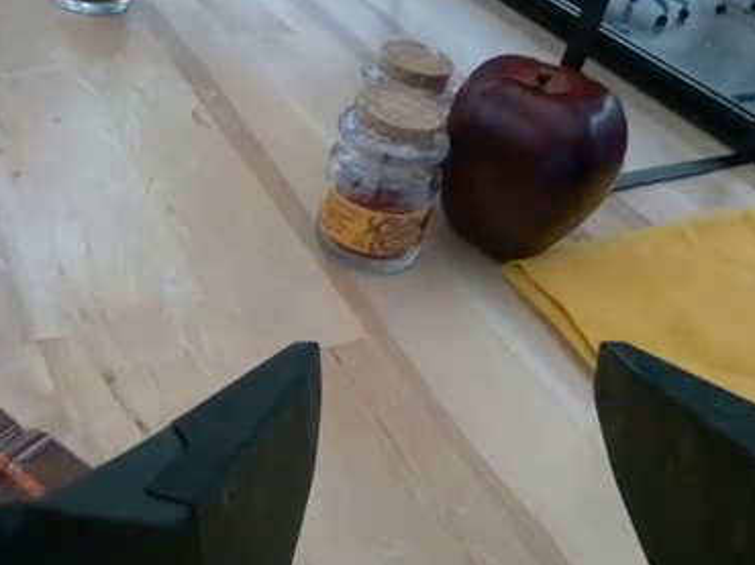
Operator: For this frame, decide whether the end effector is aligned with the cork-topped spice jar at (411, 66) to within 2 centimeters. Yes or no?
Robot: no
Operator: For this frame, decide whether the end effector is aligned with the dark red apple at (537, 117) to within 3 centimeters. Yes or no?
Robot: no
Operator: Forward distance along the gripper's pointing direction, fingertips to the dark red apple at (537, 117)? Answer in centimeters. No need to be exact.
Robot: 13
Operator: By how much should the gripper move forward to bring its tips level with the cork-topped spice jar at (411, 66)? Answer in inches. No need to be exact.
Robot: 7
